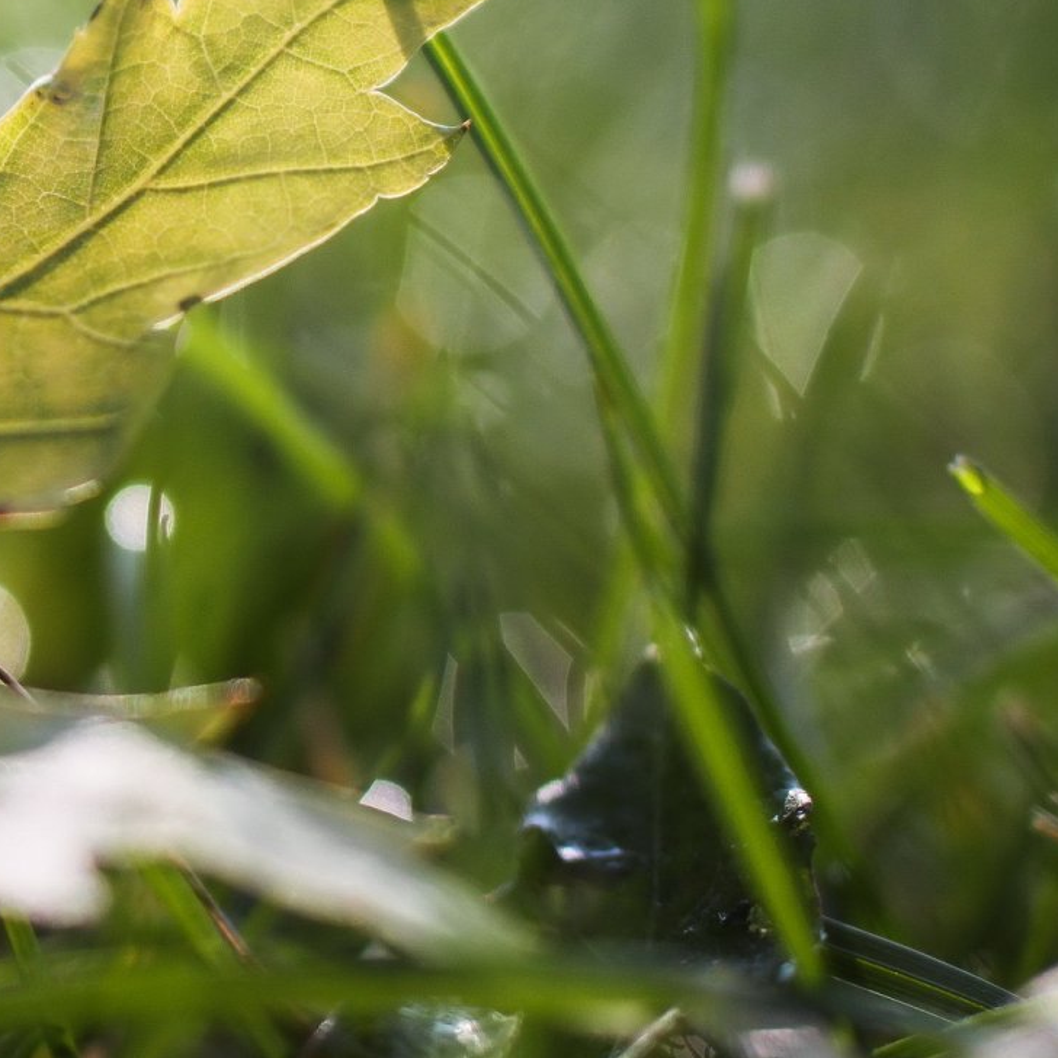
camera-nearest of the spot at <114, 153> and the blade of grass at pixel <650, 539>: the spot at <114, 153>
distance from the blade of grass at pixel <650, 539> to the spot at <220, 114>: 46 mm
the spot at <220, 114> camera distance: 114 mm
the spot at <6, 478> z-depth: 112 mm
